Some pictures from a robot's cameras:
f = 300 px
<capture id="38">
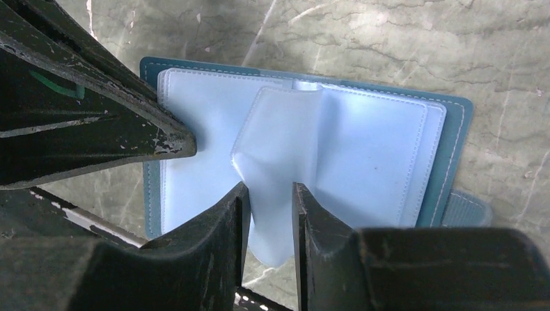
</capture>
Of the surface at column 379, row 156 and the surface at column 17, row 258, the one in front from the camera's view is the surface at column 17, row 258.
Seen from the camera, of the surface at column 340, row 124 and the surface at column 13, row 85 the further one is the surface at column 340, row 124.
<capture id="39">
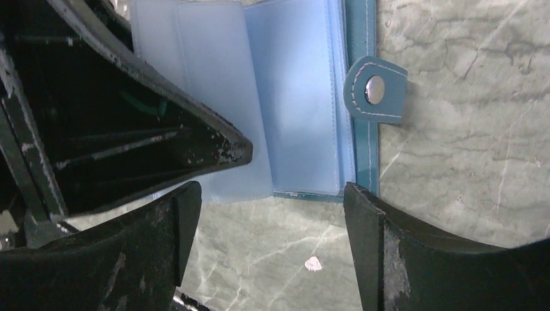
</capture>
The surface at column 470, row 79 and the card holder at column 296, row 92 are 7.6 centimetres apart.
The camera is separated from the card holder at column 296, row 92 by 15.0 centimetres.
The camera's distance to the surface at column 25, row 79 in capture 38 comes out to 10.7 centimetres.
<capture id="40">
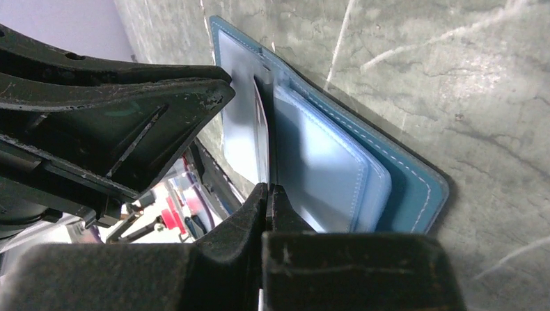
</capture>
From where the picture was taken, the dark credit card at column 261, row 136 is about 16.9 centimetres away.
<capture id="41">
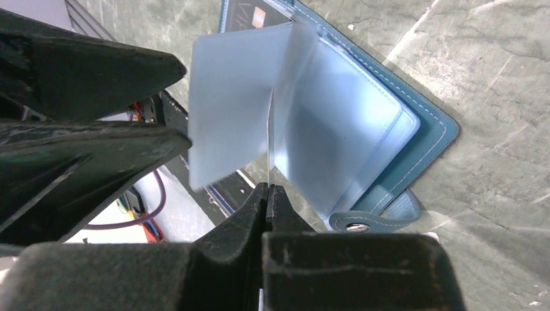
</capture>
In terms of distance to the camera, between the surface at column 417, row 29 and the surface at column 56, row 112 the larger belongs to the surface at column 56, row 112.
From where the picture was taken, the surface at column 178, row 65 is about 14.7 centimetres away.
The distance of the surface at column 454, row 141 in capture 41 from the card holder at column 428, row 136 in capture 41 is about 1.0 centimetres.
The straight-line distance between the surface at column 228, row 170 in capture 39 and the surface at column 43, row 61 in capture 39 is 8.6 centimetres.
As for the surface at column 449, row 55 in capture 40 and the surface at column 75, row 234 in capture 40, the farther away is the surface at column 75, row 234 in capture 40.
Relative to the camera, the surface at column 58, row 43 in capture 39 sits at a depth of 8.8 centimetres.
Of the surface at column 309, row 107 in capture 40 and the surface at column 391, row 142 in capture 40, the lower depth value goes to the surface at column 391, row 142 in capture 40.
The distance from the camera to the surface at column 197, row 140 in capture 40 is 38.7 centimetres.
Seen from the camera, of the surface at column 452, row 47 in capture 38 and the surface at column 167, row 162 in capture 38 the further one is the surface at column 167, row 162 in capture 38.
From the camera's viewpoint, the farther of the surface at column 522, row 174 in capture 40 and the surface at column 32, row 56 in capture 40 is the surface at column 32, row 56 in capture 40.
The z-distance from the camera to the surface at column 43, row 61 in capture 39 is 9.0 centimetres.
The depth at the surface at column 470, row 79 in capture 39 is 12.2 centimetres.
